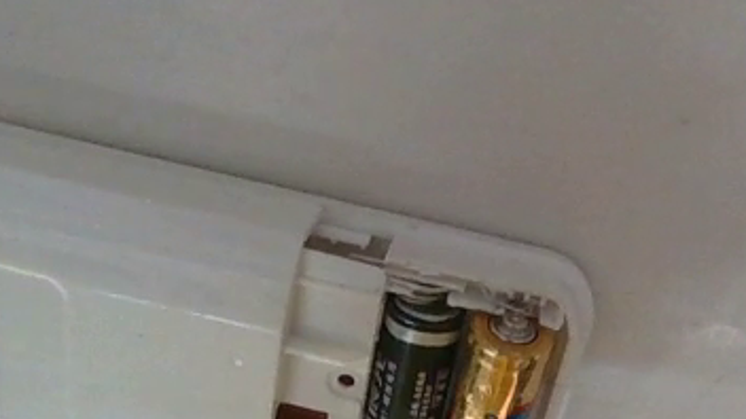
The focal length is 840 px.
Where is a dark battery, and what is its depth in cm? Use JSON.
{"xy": [420, 326], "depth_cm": 9.9}
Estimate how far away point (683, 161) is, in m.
0.100
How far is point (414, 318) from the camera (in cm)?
9.9
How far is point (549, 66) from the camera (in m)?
0.098
